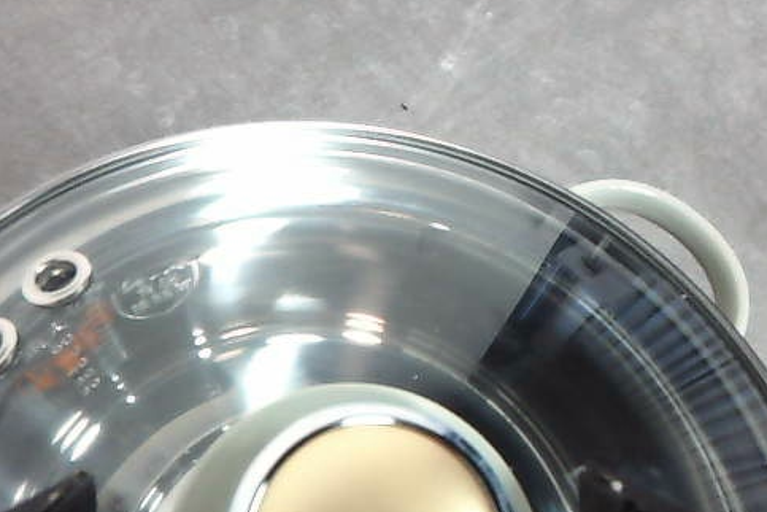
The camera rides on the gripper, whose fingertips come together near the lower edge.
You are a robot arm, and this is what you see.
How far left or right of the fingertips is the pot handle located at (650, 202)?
Taken left-right from the claw, the pot handle located at (650, 202) is located 9.8 cm to the right.
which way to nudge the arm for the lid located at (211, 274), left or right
With respect to the fingers, the lid located at (211, 274) is located on the left.
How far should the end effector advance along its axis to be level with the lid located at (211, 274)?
To be level with the lid located at (211, 274), the gripper must still advance 8.7 cm.
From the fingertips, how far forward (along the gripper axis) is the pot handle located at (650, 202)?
The gripper's remaining advance to be level with the pot handle located at (650, 202) is 11.5 cm.
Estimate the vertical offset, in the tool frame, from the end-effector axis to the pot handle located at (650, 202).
In the tool frame, the vertical correction needed to align with the pot handle located at (650, 202) is 3.4 cm up.
